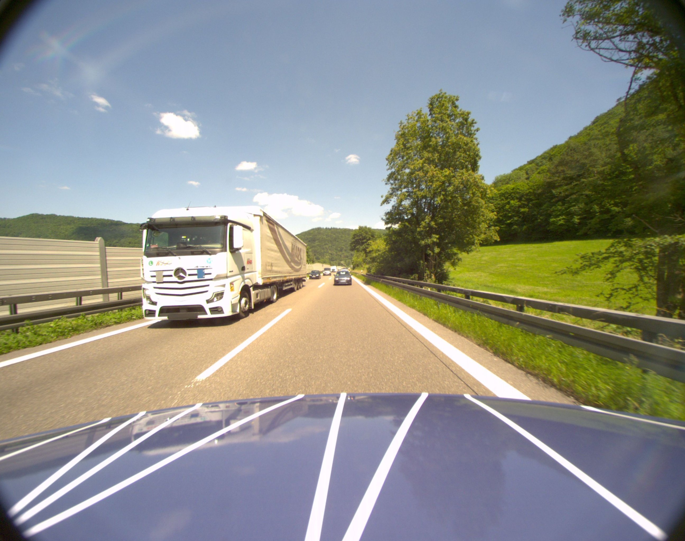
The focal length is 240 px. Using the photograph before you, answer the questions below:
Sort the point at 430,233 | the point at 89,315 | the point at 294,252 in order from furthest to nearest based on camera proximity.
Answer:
the point at 430,233 → the point at 294,252 → the point at 89,315

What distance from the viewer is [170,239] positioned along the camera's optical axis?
26.1ft

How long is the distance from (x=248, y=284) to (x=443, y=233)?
16310mm

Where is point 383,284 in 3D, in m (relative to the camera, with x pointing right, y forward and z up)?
(3.16, 18.97, -0.93)

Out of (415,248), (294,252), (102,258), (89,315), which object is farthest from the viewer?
(415,248)

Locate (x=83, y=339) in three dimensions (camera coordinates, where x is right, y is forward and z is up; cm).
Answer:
(-692, 639, -175)

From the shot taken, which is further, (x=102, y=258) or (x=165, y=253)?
(x=102, y=258)

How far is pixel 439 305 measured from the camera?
774 centimetres

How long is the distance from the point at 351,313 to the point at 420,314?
244cm

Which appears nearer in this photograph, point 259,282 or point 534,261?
point 259,282

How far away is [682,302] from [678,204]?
7.77ft

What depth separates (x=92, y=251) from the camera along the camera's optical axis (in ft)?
33.0

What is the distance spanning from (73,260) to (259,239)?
290 inches

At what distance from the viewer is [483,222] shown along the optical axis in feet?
57.5

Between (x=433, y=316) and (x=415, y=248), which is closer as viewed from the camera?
(x=433, y=316)

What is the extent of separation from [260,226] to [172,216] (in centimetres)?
311

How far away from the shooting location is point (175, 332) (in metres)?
6.85

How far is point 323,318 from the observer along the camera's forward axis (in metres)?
8.30

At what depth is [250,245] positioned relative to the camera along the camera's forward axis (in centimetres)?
861

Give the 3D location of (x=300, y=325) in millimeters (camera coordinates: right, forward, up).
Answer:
(-1307, 7267, -1570)

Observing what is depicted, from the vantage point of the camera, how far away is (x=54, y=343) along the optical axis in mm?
5821

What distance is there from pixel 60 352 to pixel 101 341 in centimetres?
82

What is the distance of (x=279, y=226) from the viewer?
40.6 ft
